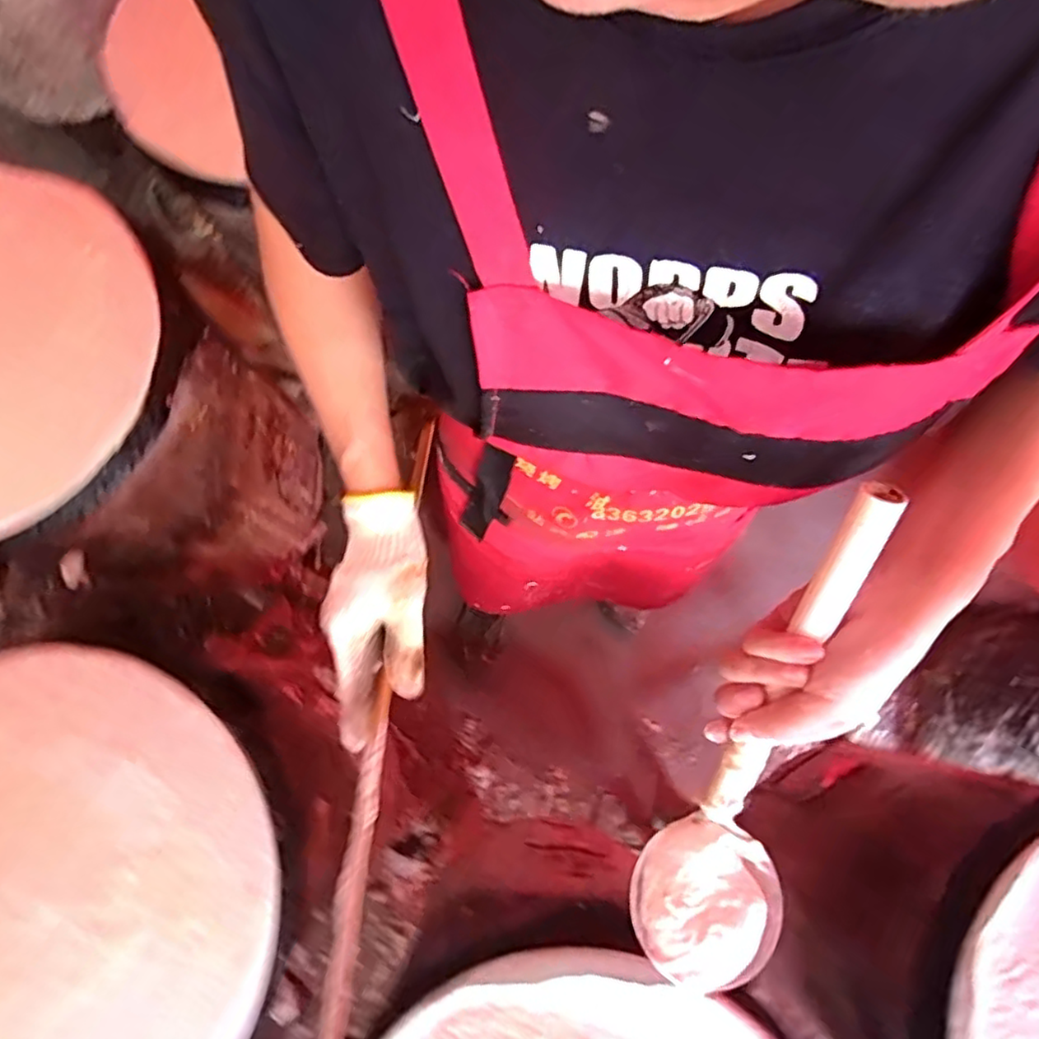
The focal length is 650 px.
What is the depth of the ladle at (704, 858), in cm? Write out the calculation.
Edges: (866, 483), (717, 992)
Physical size: about 29.4 cm
Size in the image = sqrt((866 - 717)^2 + (992 - 483)^2) = 530 px
Depth = focal length * physical size / size in the image = 650 * 29.4 / 530 = 36.1 cm
